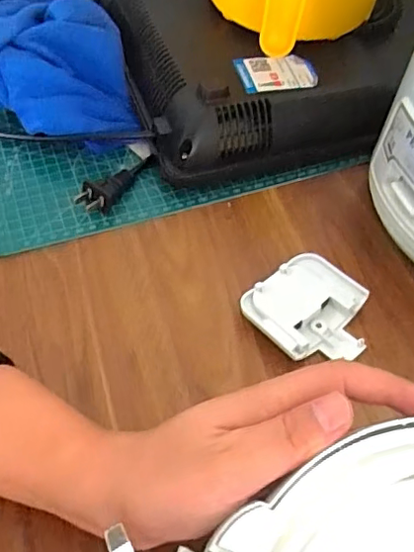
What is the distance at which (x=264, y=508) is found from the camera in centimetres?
25.2

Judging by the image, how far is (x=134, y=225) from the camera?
438 millimetres

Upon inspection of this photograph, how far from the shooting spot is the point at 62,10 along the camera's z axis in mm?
471

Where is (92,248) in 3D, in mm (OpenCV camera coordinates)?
(-86, -21, 426)

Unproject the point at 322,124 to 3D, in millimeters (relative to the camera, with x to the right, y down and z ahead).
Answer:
(97, -127, 471)

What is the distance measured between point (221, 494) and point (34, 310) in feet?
0.661

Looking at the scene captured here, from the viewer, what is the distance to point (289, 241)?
1.423 ft

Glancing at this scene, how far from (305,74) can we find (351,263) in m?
0.164

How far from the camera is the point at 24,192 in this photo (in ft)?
1.474

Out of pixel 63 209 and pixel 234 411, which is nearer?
pixel 234 411

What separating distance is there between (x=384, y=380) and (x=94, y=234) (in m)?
0.241

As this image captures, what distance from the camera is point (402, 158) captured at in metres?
0.381

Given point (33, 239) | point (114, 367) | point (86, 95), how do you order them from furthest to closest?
point (86, 95)
point (33, 239)
point (114, 367)

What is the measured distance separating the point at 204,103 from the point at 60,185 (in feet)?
0.433

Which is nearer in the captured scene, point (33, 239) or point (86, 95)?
point (33, 239)

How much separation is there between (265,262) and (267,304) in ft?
0.116

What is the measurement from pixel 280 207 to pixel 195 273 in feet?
0.310

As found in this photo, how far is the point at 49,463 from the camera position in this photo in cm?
27.0

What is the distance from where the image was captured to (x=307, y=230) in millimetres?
440

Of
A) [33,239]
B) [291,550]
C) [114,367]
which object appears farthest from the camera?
[33,239]

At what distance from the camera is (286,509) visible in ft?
0.832

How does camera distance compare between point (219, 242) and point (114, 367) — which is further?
point (219, 242)

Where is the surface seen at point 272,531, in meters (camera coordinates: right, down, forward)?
(0.027, 0.105, 0.250)
